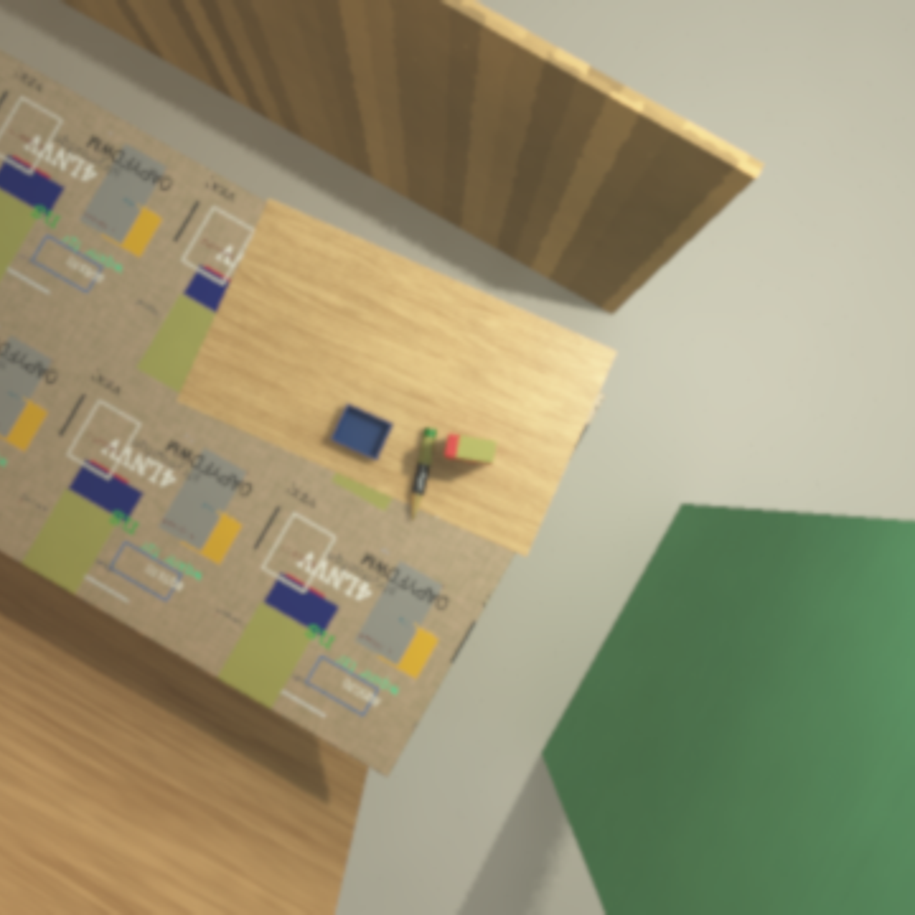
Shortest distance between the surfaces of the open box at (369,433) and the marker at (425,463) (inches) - 1.6 in
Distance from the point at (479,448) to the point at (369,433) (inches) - 6.6 in
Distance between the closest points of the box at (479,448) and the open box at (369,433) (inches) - 3.0 in
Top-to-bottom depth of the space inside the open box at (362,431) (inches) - 0.7 in
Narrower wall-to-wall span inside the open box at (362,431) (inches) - 1.9 in
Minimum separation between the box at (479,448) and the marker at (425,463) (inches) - 0.6 in
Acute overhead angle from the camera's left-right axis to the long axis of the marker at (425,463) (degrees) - 79°
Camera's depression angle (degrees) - 87°
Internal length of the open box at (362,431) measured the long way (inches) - 2.4 in
